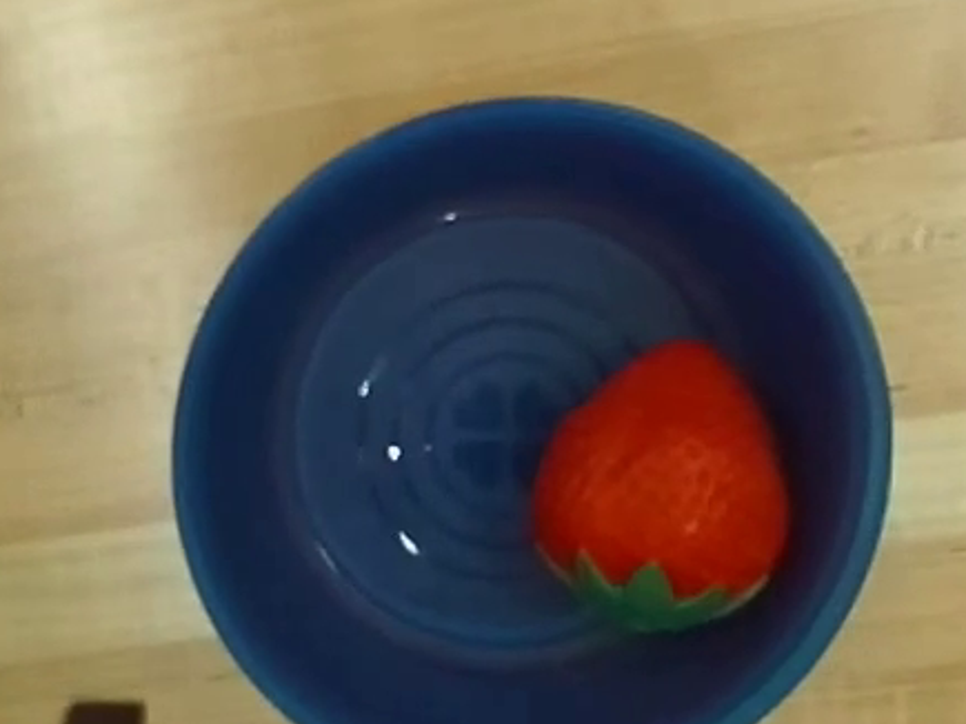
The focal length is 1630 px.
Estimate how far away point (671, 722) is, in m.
0.28
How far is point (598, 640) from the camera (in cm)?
30.6
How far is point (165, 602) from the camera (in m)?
0.34
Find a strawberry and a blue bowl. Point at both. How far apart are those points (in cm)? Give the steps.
Strawberry: pixel (660, 483), depth ≈ 27.2 cm
Blue bowl: pixel (531, 238), depth ≈ 30.0 cm
Difference in the image plane ≈ 5.0 cm
Depth difference = 30.0 - 27.2 = 2.8 cm
Straight-line distance = sqrt(difference in the image plane^2 + depth difference^2) = sqrt(5.0^2 + 2.8^2) = 5.7 cm
